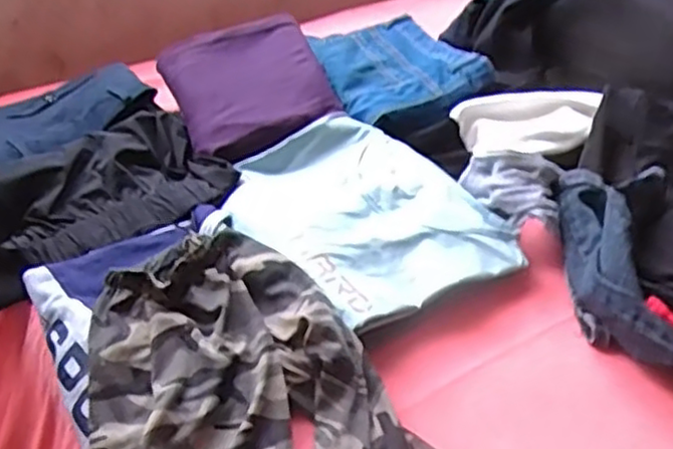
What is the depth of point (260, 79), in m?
0.872
